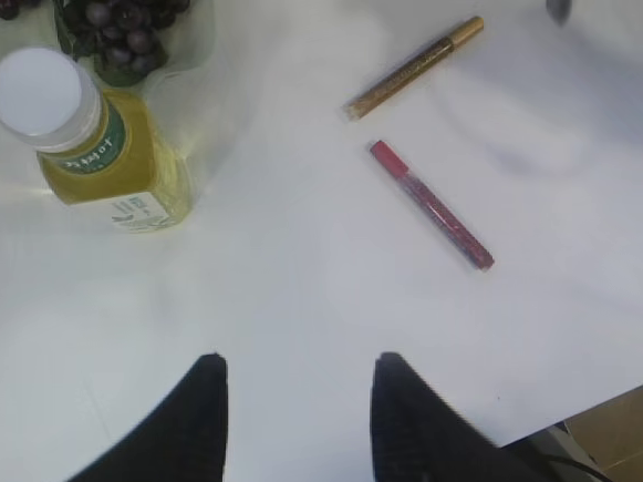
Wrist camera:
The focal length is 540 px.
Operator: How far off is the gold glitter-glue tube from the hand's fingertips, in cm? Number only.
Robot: 38.6
